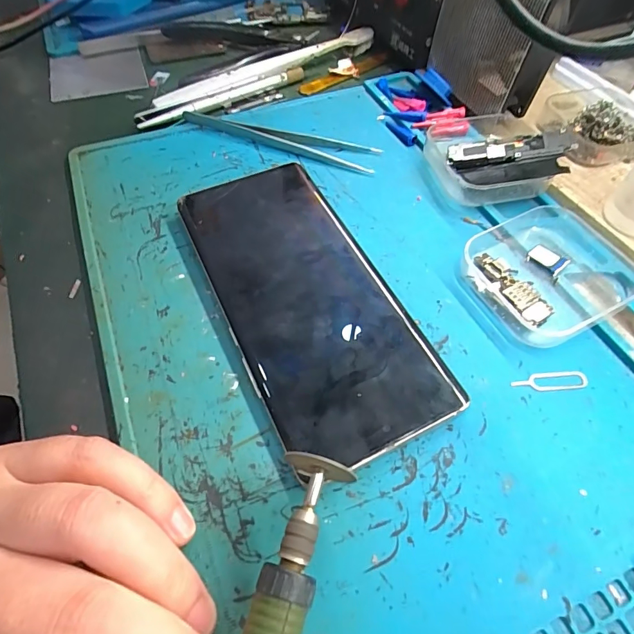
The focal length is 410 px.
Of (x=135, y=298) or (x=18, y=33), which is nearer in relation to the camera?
(x=135, y=298)

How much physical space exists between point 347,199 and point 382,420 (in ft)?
0.444

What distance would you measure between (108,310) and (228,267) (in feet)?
0.193

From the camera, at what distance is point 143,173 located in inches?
9.64

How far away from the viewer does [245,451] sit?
0.156m

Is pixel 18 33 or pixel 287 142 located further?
pixel 18 33

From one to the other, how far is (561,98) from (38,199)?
352mm

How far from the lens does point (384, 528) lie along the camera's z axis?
0.142 meters

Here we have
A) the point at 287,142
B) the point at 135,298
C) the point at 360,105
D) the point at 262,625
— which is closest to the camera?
the point at 262,625

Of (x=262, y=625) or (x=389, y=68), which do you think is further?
(x=389, y=68)

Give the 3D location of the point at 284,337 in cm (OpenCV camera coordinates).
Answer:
(-1.4, 0.9, 17.4)

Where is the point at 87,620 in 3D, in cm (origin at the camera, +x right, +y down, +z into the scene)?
(-5.5, 7.3, 9.8)

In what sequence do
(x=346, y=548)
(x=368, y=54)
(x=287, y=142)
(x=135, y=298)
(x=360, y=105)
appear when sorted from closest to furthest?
(x=346, y=548) < (x=135, y=298) < (x=287, y=142) < (x=360, y=105) < (x=368, y=54)

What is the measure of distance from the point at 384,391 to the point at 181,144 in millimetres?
209

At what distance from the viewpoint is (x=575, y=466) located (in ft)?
0.510

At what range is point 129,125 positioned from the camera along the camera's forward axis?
0.887 ft

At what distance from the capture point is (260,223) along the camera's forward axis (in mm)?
209

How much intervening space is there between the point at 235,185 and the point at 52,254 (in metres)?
0.101

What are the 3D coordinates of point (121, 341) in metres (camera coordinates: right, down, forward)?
(-0.087, 0.011, 0.181)

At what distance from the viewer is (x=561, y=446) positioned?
15.9 cm

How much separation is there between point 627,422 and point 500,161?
150 mm

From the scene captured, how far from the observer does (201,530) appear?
14.1 cm

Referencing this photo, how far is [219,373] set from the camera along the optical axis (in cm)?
17.3
